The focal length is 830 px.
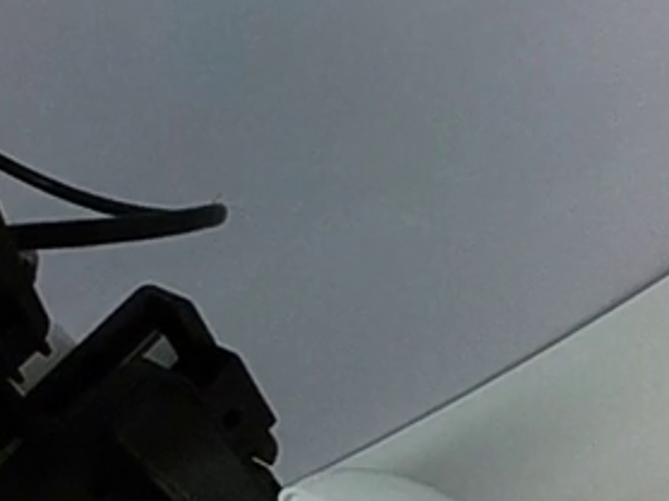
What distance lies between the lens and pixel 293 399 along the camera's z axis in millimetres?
563

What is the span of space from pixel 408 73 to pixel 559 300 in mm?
229

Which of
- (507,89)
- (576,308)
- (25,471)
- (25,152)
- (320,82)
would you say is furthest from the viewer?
(576,308)

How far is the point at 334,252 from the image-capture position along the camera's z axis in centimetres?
52.3

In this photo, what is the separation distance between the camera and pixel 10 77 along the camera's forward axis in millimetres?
411

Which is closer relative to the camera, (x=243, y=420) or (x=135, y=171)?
(x=243, y=420)

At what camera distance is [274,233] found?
1.654ft

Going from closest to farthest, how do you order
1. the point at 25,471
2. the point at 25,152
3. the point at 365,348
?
the point at 25,471
the point at 25,152
the point at 365,348

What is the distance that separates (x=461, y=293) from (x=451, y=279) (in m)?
0.02

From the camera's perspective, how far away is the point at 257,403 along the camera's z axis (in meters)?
0.21

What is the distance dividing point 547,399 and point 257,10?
340mm

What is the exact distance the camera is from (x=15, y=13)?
397 mm

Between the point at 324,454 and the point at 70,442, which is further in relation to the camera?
the point at 324,454

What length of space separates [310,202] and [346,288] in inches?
2.70

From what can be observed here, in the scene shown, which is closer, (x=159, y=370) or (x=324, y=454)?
(x=159, y=370)

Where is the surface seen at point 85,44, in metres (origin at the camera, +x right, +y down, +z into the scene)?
(-0.134, -0.108, 0.417)

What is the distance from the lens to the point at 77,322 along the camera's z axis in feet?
1.60

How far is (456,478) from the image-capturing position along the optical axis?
0.55 metres

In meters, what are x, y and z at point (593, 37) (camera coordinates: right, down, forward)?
(0.174, -0.142, 0.521)

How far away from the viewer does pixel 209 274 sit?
19.75 inches

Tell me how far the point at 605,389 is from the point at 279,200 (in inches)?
10.63

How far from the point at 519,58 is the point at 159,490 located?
0.41 meters

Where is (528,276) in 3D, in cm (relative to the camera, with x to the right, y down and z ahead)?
(14.1, 2.0, 58.8)
